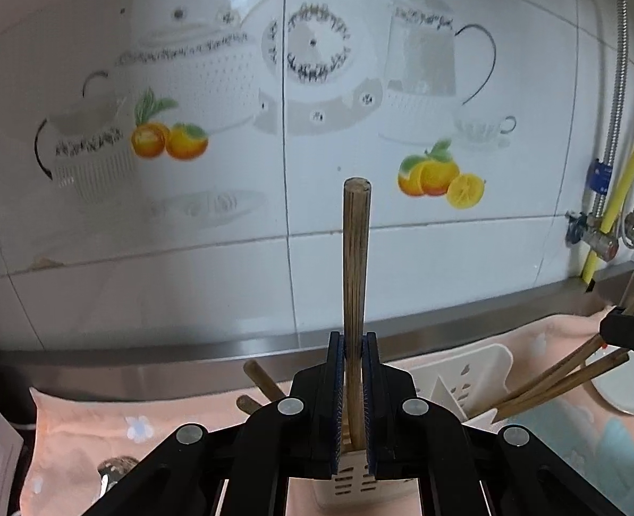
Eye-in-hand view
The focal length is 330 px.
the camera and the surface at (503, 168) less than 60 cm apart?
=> Yes.
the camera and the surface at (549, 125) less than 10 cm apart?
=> No.
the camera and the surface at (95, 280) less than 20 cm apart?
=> No.
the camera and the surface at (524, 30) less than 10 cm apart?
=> No.
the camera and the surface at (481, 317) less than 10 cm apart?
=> No.
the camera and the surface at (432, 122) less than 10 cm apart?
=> No.
